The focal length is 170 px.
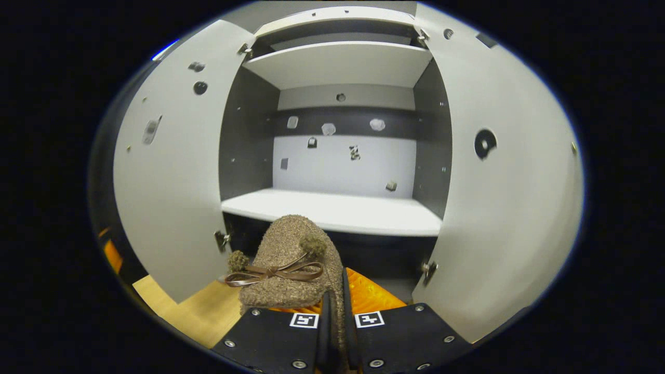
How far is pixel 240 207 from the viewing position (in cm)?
32.9

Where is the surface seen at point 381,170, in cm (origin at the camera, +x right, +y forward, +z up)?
(15.4, 51.9, 7.5)

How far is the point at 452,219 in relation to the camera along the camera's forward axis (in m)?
0.217

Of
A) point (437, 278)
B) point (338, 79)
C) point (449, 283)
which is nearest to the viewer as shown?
point (449, 283)

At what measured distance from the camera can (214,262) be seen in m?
0.286

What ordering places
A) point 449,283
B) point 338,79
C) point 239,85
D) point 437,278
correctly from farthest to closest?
point 338,79 > point 239,85 > point 437,278 > point 449,283

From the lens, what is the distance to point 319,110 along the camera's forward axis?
50.2 cm

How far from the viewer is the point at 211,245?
289mm

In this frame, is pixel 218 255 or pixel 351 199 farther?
pixel 351 199

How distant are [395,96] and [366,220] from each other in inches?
18.63

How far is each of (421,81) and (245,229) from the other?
0.732 metres

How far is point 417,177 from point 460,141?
0.900ft

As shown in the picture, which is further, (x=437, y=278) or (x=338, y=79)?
(x=338, y=79)

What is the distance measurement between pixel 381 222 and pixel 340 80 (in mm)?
522

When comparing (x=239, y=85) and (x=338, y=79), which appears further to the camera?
(x=338, y=79)

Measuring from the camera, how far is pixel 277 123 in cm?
53.2

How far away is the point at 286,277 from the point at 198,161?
32.4 centimetres

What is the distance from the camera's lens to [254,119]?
427 millimetres

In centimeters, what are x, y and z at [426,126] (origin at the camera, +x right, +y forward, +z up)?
(25.2, 36.8, 19.9)

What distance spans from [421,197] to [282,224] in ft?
1.317

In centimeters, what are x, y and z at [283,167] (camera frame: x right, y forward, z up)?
(-17.9, 56.8, 9.6)

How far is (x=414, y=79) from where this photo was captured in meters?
0.367

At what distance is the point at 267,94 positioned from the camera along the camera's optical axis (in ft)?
1.479
